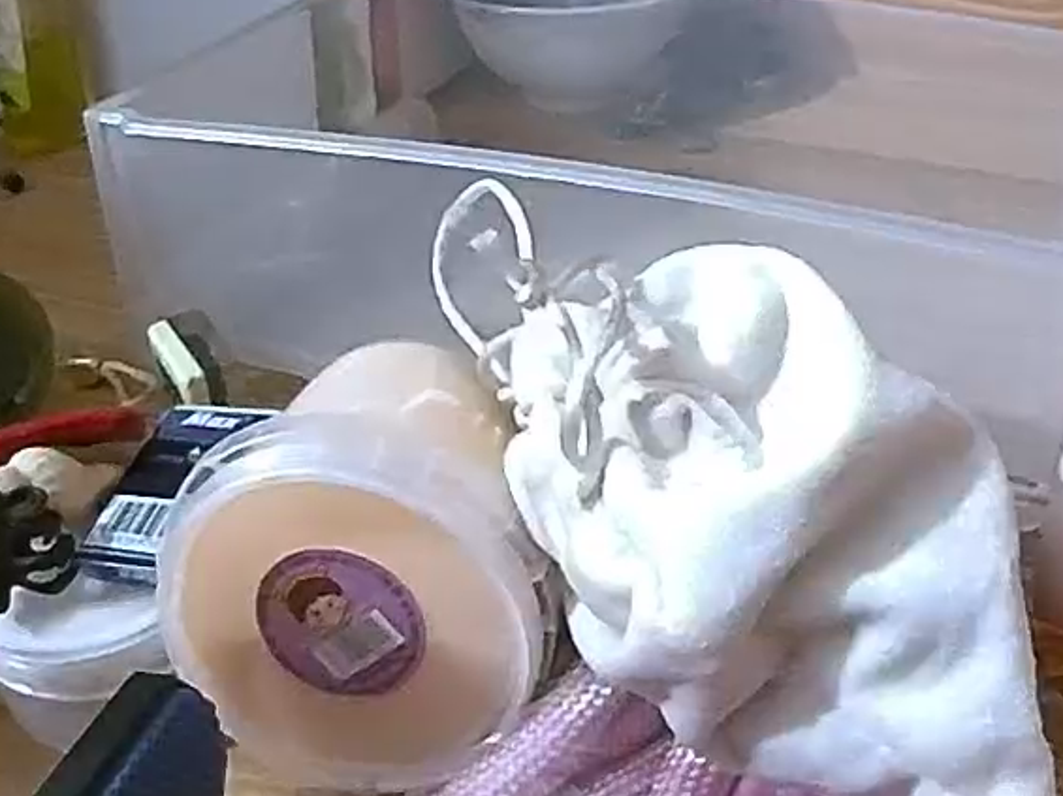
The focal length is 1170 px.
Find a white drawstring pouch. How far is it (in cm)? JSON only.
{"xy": [781, 537], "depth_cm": 14.2}
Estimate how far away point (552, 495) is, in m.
0.164
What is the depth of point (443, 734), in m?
0.187
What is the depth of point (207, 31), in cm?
43.9
